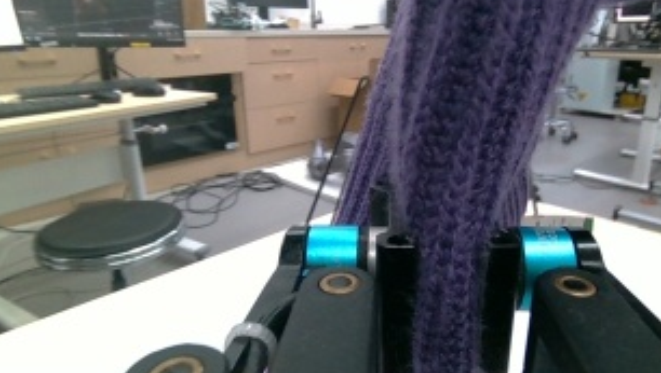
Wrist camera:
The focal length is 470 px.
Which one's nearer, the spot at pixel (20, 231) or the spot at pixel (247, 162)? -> The spot at pixel (20, 231) is nearer the lens.
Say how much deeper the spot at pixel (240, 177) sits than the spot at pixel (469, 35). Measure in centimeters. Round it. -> The spot at pixel (240, 177) sits 278 centimetres further back.
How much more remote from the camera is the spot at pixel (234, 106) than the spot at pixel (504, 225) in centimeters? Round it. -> Roughly 285 centimetres farther from the camera.
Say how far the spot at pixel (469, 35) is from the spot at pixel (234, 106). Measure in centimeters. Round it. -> ~296 centimetres
